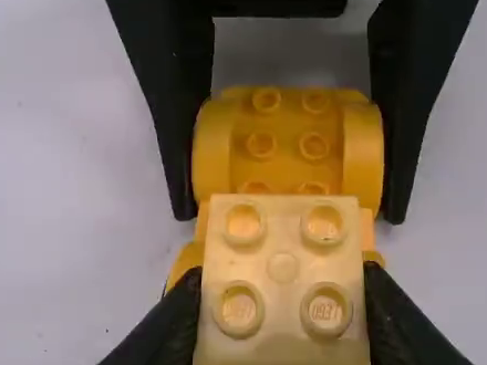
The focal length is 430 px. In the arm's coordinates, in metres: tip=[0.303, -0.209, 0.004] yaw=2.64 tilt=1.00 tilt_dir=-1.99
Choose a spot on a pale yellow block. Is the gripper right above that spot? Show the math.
Pale yellow block: at (282, 305)
Spot straight below the gripper: (283, 288)
Offset right in the image ~ 0.002 m
Offset up in the image ~ -0.006 m
Image right, in the arm's axes = (cos(yaw), sin(yaw)) = (cos(2.64), sin(2.64)) = (-0.877, 0.481)
Image up, in the arm's axes = (-sin(yaw), cos(yaw)) = (-0.481, -0.877)
Move = offset right * image right + offset up * image up = 0.002 * (-0.877, 0.481) + (-0.006) * (-0.481, -0.877) = (0.001, 0.006) m
Goal = tip + move = (0.303, -0.209) + (0.001, 0.006) = (0.304, -0.203) m
Distance to move = sqrt(0.001**2 + 0.006**2) = 0.006 m
Lined up (within 0.02 m)? 0.006 < 0.02, so yes
